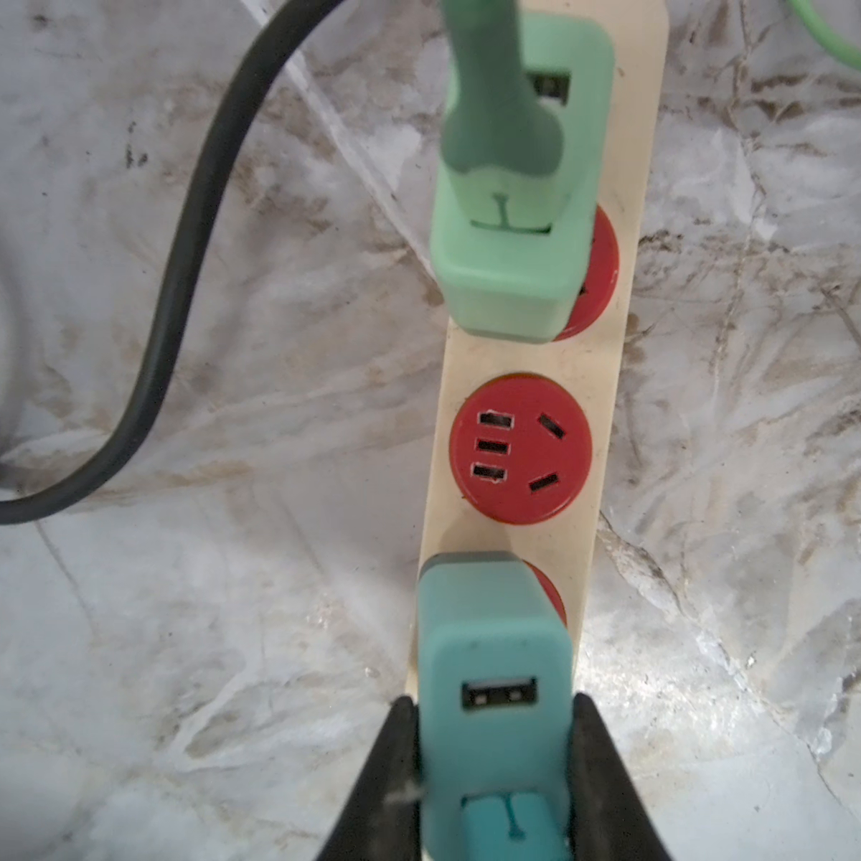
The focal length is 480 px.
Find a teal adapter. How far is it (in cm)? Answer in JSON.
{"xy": [492, 632], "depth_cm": 7.5}
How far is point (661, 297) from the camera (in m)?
0.140
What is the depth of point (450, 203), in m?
0.077
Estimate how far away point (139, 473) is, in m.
0.148
